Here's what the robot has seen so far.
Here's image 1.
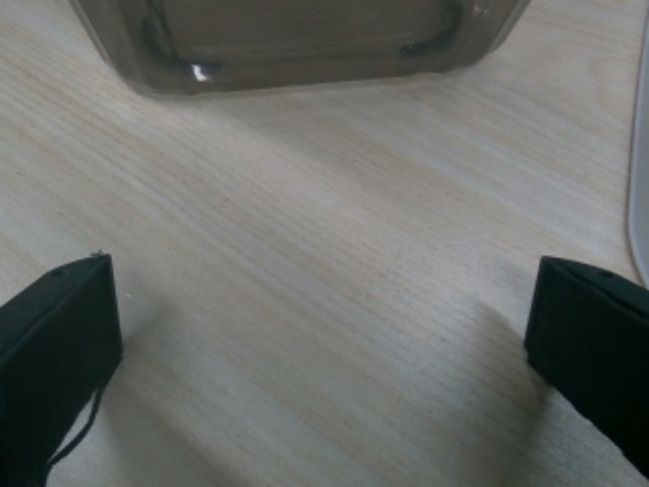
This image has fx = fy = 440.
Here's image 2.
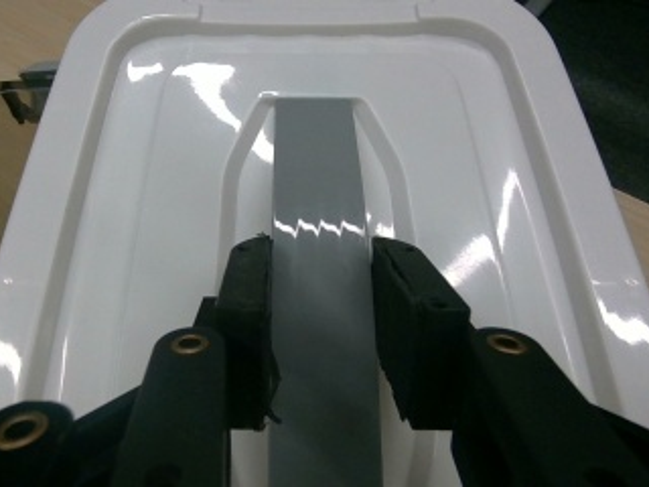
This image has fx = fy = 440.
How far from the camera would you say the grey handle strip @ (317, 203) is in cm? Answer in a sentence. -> Measured from the camera, the grey handle strip @ (317, 203) is 10.3 cm away.
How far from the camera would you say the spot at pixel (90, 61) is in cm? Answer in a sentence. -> The spot at pixel (90, 61) sits 14.0 cm from the camera.
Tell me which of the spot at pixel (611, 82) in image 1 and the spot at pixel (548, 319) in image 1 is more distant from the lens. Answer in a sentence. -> As for the spot at pixel (611, 82) in image 1 and the spot at pixel (548, 319) in image 1, the farther away is the spot at pixel (611, 82) in image 1.
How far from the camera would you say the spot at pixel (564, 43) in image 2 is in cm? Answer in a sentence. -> The picture puts the spot at pixel (564, 43) in image 2 at a depth of 155.9 cm.
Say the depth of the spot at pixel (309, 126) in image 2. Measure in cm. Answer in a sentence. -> The range from the camera to the spot at pixel (309, 126) in image 2 is 12.3 cm.
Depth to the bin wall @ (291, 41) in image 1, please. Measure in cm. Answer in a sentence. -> From the lens, the bin wall @ (291, 41) in image 1 is about 14.2 cm away.
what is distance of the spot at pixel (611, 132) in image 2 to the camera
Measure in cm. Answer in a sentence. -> The distance between the lens and the spot at pixel (611, 132) in image 2 is 136.4 cm.
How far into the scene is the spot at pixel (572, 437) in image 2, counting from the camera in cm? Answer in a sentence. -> Seen from the camera, the spot at pixel (572, 437) in image 2 lies at a depth of 5.4 cm.
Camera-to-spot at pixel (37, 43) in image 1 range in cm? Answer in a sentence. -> Relative to the camera, the spot at pixel (37, 43) in image 1 sits at a depth of 13.6 cm.
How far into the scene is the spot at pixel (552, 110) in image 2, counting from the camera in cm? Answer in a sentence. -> Seen from the camera, the spot at pixel (552, 110) in image 2 lies at a depth of 13.9 cm.
